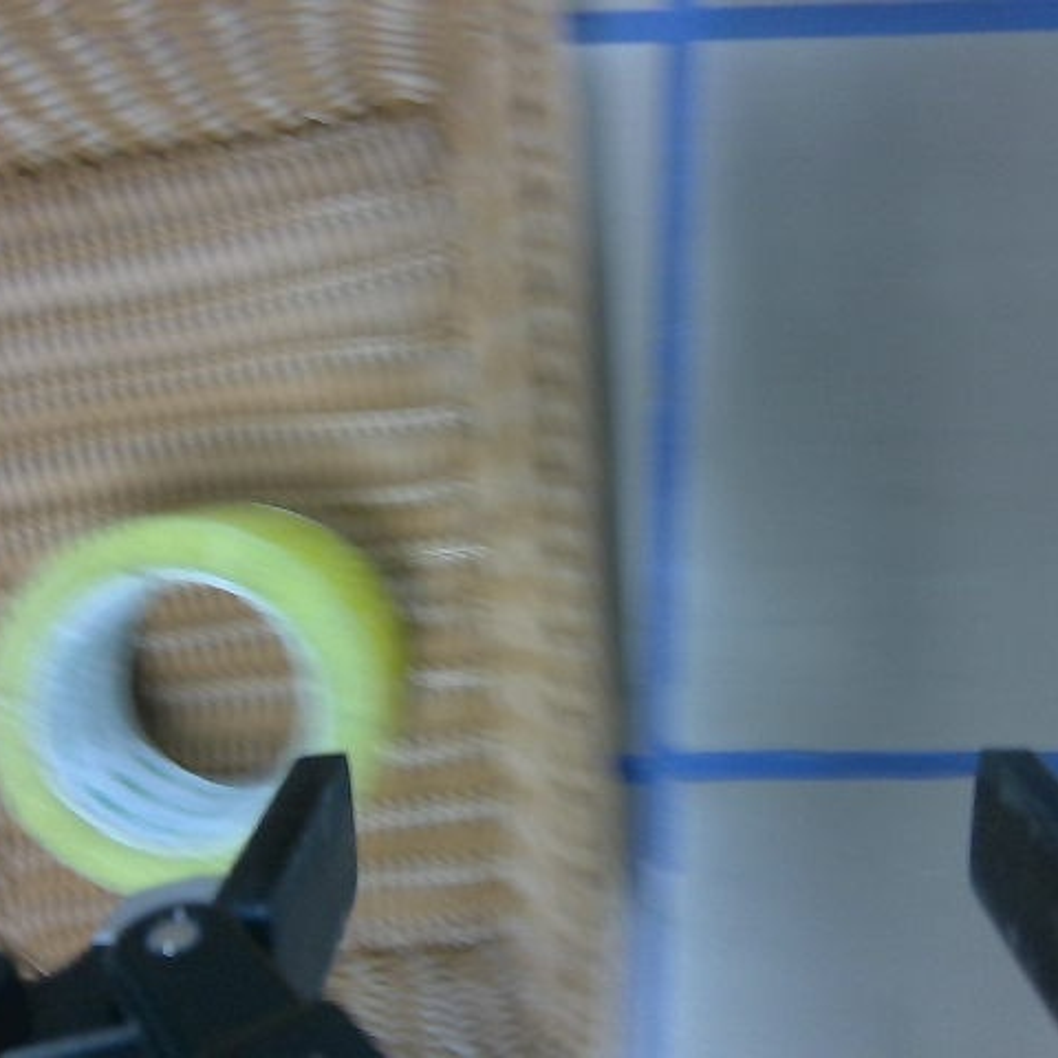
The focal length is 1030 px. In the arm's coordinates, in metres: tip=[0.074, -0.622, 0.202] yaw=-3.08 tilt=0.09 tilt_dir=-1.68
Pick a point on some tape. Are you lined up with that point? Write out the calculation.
Tape: pixel (87, 783)
Going straight down, the gripper lands at: (626, 577)
Offset right in the picture ≈ -0.160 m
Offset up in the picture ≈ -0.051 m
Picture right, in the arm's axes = (cos(yaw), sin(yaw)) = (cos(-3.08), sin(-3.08)) = (-0.998, -0.062)
Picture up, in the arm's axes = (-sin(yaw), cos(yaw)) = (0.062, -0.998)
Move = offset right * picture right + offset up * picture up = -0.160 * (-0.998, -0.062) + (-0.051) * (0.062, -0.998) = (0.157, 0.061) m
New position = tip + move = (0.074, -0.622) + (0.157, 0.061) = (0.231, -0.561) m
Length of the move = sqrt(0.157^2 + 0.061^2) = 0.168 m
Lined up (within 0.02 m)? 0.168 >= 0.02, so no
